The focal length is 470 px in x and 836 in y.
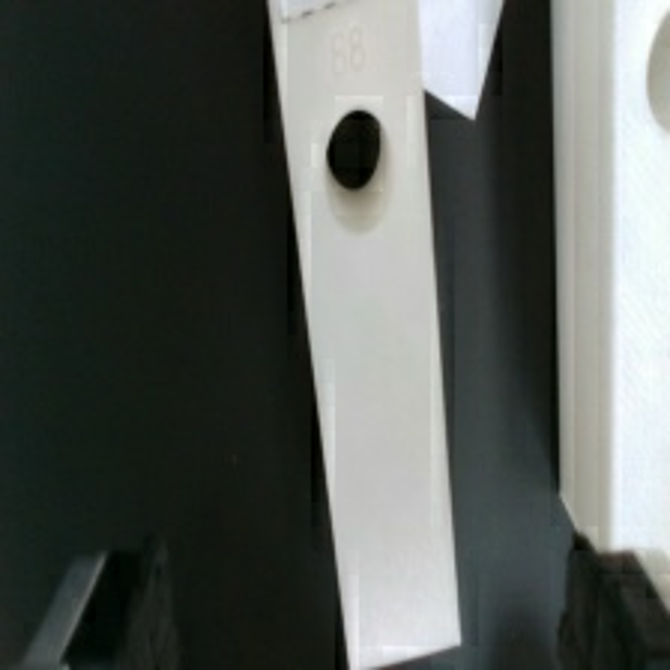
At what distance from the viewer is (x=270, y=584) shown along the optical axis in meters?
0.160

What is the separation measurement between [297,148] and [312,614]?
0.319 feet

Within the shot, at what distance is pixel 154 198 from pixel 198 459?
0.156 feet

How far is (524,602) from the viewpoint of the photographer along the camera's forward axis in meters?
0.163

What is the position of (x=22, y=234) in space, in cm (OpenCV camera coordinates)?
(-9.1, -1.5, 13.6)

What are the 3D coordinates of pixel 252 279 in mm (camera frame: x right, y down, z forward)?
(-26, -8, 140)

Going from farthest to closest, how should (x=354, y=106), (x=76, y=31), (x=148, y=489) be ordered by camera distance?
(x=148, y=489) > (x=76, y=31) > (x=354, y=106)

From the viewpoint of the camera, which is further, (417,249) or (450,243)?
(450,243)

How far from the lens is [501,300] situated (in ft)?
0.469

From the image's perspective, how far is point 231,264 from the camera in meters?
0.139

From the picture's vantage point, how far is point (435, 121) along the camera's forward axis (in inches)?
5.22

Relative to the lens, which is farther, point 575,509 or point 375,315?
point 575,509

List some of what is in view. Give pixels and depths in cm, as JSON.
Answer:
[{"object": "white slat", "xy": [375, 390], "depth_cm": 11.4}]

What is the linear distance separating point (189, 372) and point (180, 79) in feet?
0.159

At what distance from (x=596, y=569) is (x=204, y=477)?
0.114 meters

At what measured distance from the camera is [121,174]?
0.438 ft

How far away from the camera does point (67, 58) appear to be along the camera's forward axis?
5.02 inches

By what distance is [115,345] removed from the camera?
14.3cm
